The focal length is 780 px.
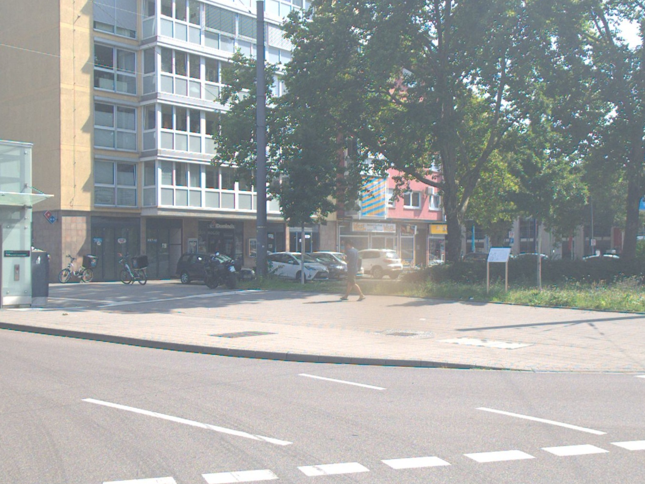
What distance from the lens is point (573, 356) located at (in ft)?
38.6

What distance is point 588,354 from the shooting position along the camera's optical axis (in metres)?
12.0

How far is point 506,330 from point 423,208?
1763 inches

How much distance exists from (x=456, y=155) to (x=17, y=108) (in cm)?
2174

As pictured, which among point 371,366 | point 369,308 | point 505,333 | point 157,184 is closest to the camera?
point 371,366

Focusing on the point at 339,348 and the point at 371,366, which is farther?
the point at 339,348

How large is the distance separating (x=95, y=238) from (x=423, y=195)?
95.0ft

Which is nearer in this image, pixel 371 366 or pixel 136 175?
pixel 371 366

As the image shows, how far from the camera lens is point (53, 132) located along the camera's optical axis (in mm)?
36240

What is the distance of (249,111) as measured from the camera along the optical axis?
32679 millimetres

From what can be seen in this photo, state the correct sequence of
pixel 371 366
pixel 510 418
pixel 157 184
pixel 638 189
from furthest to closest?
1. pixel 157 184
2. pixel 638 189
3. pixel 371 366
4. pixel 510 418

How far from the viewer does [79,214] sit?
3663cm

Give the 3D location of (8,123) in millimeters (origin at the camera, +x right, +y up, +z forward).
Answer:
(-15961, 5751, 39017)

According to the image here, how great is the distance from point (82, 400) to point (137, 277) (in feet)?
88.1

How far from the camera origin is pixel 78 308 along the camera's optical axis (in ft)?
64.3

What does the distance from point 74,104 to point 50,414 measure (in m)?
31.8

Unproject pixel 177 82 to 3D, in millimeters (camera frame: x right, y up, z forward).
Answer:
(-7429, 7747, 39490)

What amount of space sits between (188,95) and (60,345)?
95.4ft

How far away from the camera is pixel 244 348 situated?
11891 millimetres

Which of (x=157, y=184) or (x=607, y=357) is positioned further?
(x=157, y=184)

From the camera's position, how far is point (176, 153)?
3923cm

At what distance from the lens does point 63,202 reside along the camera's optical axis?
118 feet

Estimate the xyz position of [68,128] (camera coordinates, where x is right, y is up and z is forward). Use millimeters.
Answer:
(-11938, 5109, 36131)
